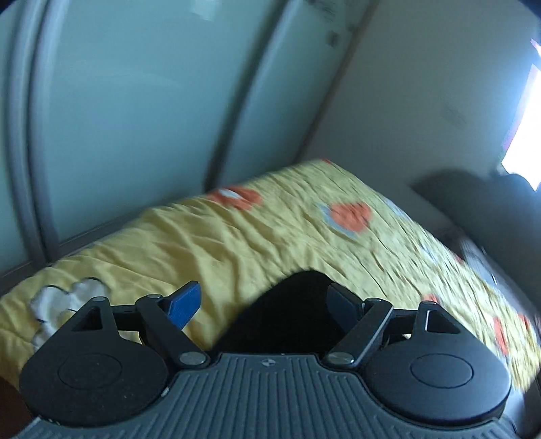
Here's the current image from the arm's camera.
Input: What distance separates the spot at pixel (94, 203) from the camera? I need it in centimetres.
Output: I'd say 59.6 cm.
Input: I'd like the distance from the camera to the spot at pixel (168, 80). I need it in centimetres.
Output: Close to 55.7 cm.
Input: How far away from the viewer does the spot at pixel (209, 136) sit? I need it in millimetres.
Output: Its depth is about 858 mm.
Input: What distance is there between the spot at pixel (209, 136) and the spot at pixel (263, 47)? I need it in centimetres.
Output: Roughly 38.3 cm in a straight line.
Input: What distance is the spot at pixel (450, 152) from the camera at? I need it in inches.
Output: I'd say 45.1 in.
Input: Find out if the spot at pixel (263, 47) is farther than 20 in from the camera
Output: yes
